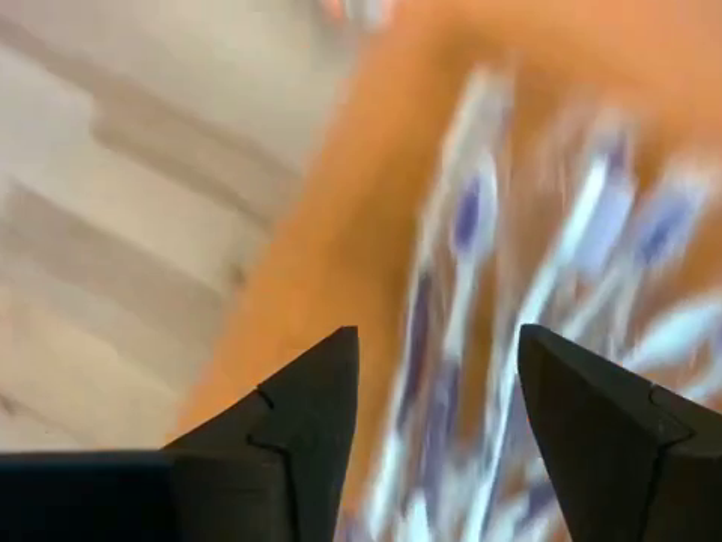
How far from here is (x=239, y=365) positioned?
20.1cm

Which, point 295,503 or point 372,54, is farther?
point 372,54

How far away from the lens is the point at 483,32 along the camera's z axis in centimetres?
16.0

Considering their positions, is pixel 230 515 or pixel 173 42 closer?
pixel 230 515

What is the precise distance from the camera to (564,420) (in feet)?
0.271

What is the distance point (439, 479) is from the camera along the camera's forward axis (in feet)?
0.632

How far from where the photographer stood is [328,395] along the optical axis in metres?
0.078

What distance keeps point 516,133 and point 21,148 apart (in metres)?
0.183

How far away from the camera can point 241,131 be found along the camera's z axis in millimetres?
181

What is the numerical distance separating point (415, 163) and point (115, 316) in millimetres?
134

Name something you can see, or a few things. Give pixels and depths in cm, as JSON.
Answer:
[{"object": "orange tray", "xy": [632, 91], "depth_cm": 15.6}]

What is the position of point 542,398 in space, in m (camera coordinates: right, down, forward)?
(0.035, 0.024, 0.092)

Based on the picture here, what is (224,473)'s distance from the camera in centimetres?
4.5

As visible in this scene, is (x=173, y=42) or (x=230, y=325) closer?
(x=173, y=42)

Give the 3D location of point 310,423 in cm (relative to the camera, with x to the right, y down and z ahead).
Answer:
(-0.7, 2.1, 7.0)

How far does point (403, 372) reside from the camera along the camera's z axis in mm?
190

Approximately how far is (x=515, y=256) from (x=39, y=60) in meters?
0.185

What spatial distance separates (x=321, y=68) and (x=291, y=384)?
0.129m
